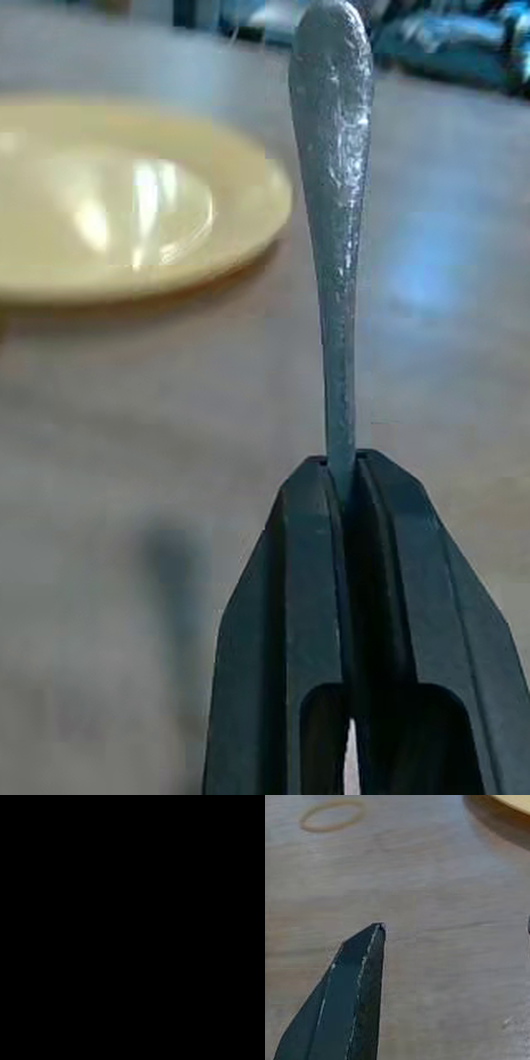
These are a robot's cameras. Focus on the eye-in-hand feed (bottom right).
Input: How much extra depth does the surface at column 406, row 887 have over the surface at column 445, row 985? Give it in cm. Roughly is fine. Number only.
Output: 5
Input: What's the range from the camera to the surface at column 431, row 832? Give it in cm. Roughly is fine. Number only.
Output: 28
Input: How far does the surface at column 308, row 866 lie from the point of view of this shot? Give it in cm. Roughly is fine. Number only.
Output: 28
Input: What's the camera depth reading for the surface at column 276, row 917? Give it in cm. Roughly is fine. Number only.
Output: 25
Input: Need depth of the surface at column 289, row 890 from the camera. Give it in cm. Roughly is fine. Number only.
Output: 26
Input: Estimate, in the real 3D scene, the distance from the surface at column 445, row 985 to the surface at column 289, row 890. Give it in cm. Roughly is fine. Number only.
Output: 11
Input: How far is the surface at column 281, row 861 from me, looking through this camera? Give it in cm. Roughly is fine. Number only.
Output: 29
